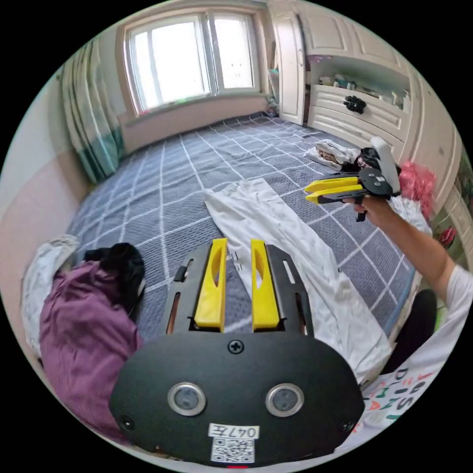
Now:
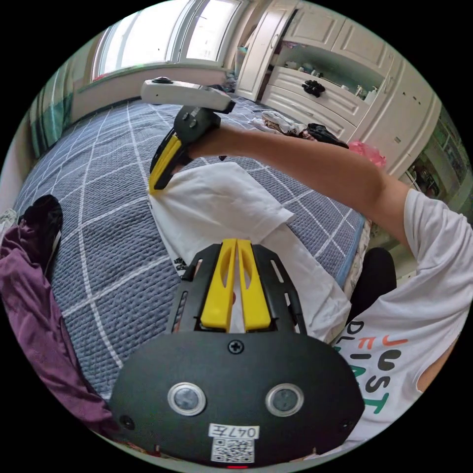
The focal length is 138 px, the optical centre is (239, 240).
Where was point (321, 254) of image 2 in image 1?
[377, 306]
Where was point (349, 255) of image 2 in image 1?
[401, 301]
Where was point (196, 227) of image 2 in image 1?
hidden
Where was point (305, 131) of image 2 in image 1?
[360, 158]
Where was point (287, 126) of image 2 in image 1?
[342, 156]
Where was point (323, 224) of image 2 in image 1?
[382, 272]
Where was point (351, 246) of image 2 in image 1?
[403, 292]
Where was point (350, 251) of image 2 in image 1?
[402, 297]
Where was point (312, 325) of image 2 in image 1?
[357, 369]
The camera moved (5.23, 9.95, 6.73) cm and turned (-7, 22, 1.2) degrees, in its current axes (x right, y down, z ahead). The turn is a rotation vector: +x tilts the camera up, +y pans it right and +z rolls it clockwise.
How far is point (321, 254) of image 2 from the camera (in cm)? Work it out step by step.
Same point in image 1: (377, 306)
Lens distortion: too large to triangulate
Depth by eye ≈ 31.7 cm
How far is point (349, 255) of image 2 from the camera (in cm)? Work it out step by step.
Same point in image 1: (401, 301)
Lens distortion: too large to triangulate
Depth by eye ≈ 35.2 cm
